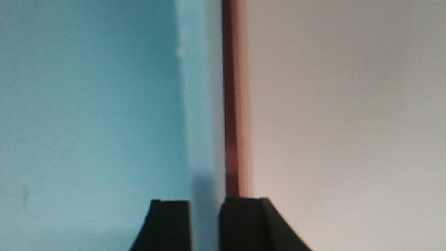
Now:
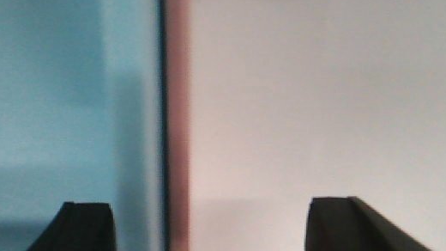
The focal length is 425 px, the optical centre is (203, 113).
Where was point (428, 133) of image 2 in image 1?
[421, 127]
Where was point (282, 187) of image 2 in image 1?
[321, 170]
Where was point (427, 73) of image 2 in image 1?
[414, 85]
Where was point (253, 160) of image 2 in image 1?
[299, 151]
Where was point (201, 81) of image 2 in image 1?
[261, 98]
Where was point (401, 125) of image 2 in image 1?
[401, 122]
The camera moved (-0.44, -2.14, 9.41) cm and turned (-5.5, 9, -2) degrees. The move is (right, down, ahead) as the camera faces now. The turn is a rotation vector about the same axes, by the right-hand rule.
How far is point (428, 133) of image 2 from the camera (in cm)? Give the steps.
Match in image 1: (421, 127)
Lens distortion: small
With the camera's turn undone = (421, 127) rotated by (5.5, -9, 2) degrees = (343, 93)
Parallax in x = 343 - 428 = -85 px
Pixels from centre = 343 - 203 = 140 px
Depth = (focal length * move right - pixels from centre * move ahead) / parallax = (425 * (-0.44) - 140 * 9.41) / (-85) = (-187 - 1317.4) / (-85) = -1504.4 / (-85) = 17.7 cm
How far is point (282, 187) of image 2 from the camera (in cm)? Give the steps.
Match in image 1: (321, 170)
Lens distortion: small
With the camera's turn undone = (321, 170) rotated by (5.5, -9, 2) degrees = (250, 131)
Parallax in y = 131 - 187 = -56 px
Pixels from centre = 131 - 113 = 18 px
Depth = (focal length * move down - pixels from centre * move ahead) / parallax = (425 * (-2.14) - 18 * 9.41) / (-56) = (-909.5 - 169.38) / (-56) = -1078.88 / (-56) = 19.3 cm
